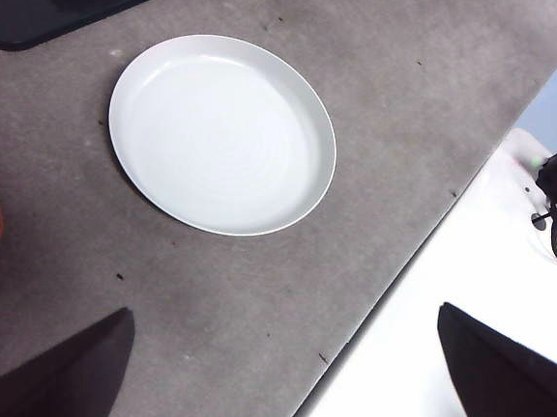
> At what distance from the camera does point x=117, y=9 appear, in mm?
That's 385 millimetres.
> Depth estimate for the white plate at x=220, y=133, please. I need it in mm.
370 millimetres or so.
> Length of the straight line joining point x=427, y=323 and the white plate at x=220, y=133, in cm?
roughly 23.8 centimetres
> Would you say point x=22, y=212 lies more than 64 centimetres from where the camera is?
No
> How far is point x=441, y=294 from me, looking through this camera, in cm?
I'd say 38.8 centimetres.
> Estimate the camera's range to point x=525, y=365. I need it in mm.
85 millimetres, roughly.
